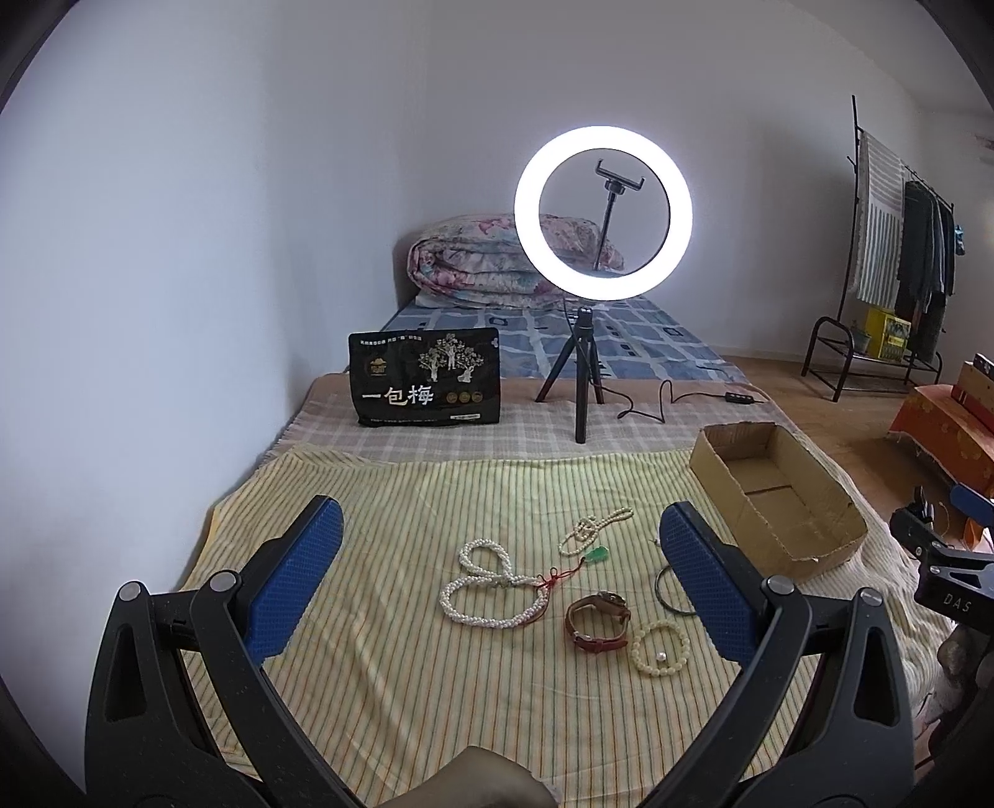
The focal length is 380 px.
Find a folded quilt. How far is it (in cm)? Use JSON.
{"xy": [485, 261], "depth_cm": 124.2}
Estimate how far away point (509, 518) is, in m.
0.429
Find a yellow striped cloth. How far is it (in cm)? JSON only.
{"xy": [386, 560], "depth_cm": 36.0}
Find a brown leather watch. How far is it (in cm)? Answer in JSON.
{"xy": [598, 622], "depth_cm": 30.3}
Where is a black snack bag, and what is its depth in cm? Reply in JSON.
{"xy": [424, 385], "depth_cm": 58.7}
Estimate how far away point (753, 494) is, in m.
0.440
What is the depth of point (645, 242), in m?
1.651
